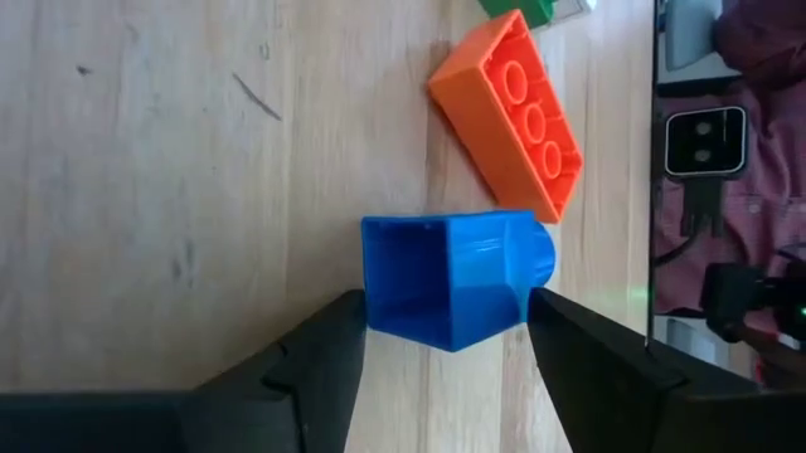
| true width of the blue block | 0.031 meters. |
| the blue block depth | 0.093 meters. |
